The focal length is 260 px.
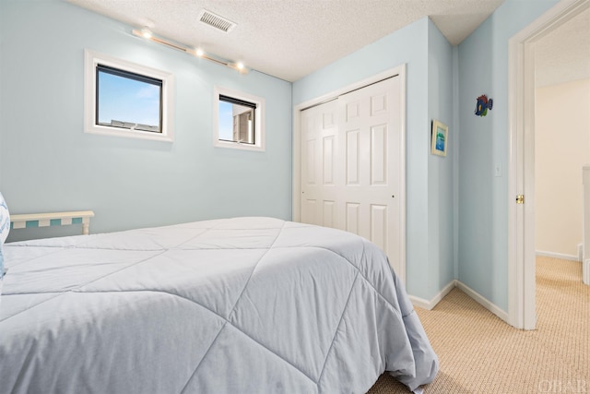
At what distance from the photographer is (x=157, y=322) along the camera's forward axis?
64cm

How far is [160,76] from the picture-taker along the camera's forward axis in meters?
2.50

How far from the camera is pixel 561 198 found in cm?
346

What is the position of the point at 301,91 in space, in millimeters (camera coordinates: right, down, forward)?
(92, -1403, 3418)

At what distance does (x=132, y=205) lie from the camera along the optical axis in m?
2.34

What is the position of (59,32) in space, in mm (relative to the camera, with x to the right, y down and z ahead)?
(-1833, -1277, 1993)

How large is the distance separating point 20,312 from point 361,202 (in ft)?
8.49

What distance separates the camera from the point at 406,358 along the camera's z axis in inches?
46.9

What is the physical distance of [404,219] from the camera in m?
2.36

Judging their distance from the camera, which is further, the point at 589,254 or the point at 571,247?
the point at 571,247

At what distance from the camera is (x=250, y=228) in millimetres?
1560

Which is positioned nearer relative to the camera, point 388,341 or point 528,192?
point 388,341

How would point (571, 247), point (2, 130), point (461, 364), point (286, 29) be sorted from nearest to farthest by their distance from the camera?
point (461, 364) < point (2, 130) < point (286, 29) < point (571, 247)

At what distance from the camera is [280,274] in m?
0.91

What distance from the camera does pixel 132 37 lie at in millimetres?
2324

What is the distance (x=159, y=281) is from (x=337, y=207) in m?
2.48

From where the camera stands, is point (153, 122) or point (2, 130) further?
point (153, 122)

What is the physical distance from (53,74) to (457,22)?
336 centimetres

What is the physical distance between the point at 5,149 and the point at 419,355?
2.93m

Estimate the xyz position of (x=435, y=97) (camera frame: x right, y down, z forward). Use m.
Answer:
(1.26, -0.89, 2.30)

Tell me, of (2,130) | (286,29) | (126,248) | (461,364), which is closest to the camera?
(126,248)

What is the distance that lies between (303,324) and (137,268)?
0.61m

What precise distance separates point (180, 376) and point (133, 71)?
2.64 m
